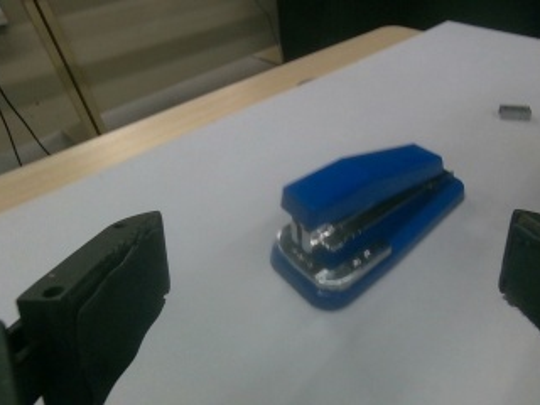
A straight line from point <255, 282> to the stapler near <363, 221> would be 0.069 m long.
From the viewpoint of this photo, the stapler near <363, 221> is 0.197 m away.
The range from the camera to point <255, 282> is 0.207 m.
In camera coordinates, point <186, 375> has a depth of 0.171 m.
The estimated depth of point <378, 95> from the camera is 0.362 m.
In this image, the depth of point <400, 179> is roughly 0.196 m.
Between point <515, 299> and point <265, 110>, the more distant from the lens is point <265, 110>.
